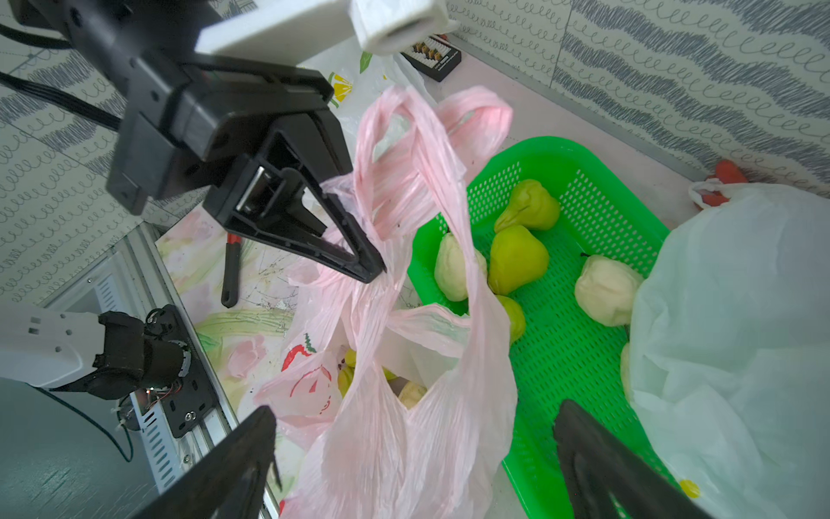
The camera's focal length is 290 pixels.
By how much should the gripper move forward to bring its tips level with the plain white bag located at column 741, row 337 in inches? Answer in JSON.
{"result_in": 5.2}
Operator question: is the plain white bag located at column 741, row 337 on the right of the gripper? Answer in JSON.
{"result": true}
